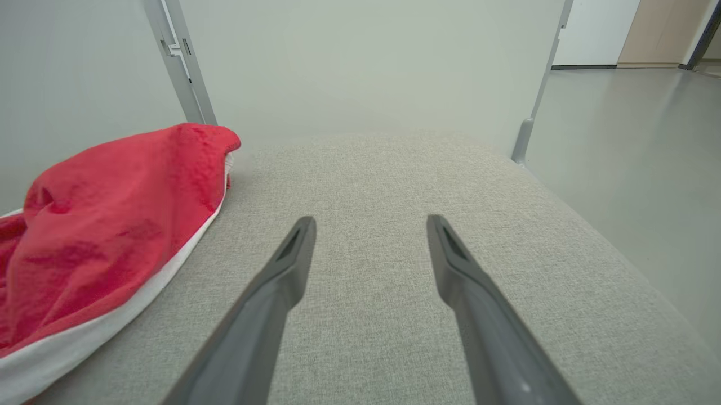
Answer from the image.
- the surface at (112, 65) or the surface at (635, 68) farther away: The surface at (635, 68).
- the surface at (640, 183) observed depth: 138 cm.
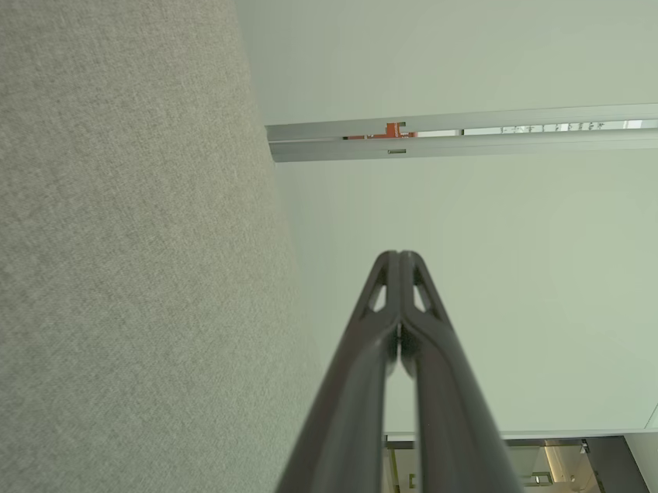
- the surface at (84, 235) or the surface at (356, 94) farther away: The surface at (356, 94).
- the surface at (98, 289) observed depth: 19 cm.
